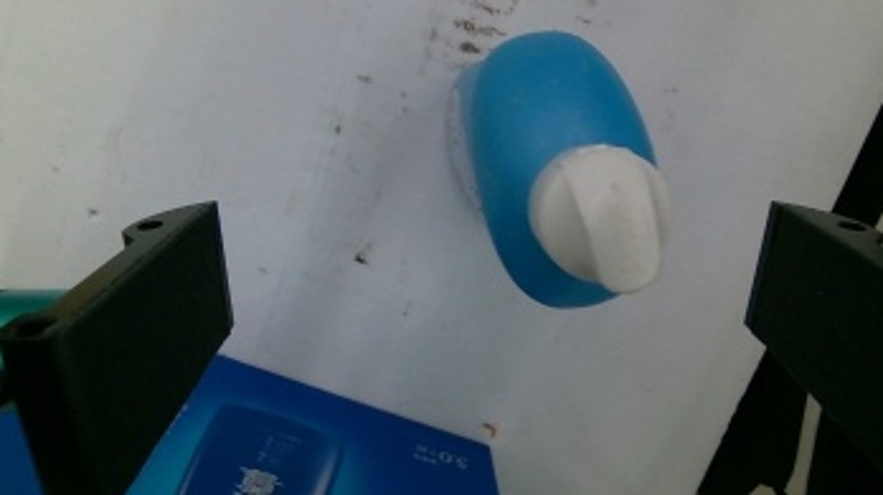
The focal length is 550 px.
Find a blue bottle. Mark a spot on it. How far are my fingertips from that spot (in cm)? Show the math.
Where the fingertips would meet: pixel (486, 247), depth: about 11.4 cm
Blue bottle: pixel (554, 166), depth: about 13.4 cm
Ahead = object depth - fingertip depth = 13.4 - 11.4 = 2.0 cm
Right of the fingertips: about 1.8 cm
Down from the fingertips: about -1.8 cm
Total distance = sqrt(ahead^2 + right^2 + down^2) = sqrt(2.0^2 + 1.8^2 + (-1.8)^2) = 3.2 cm
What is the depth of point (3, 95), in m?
0.302
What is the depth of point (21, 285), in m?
0.320
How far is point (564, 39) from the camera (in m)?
0.163
